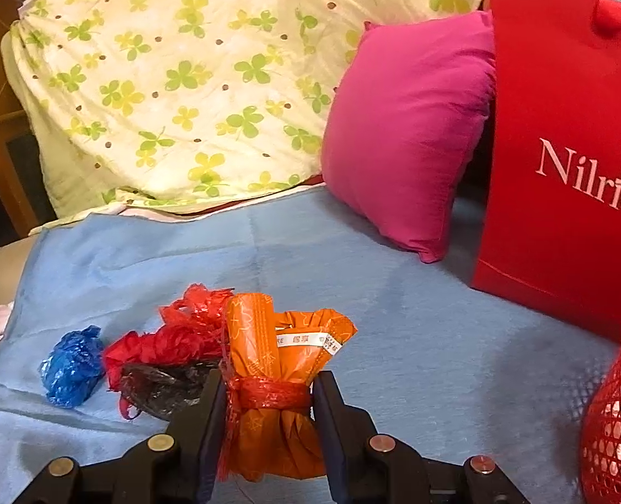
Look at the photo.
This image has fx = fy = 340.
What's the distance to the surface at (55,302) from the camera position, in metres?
0.491
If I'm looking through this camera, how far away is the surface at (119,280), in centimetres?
52.1
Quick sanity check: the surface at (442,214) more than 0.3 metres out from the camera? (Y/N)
Y
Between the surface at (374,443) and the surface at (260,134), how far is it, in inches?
33.6
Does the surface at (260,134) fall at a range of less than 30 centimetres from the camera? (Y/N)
N
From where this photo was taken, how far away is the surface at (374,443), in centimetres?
7.5
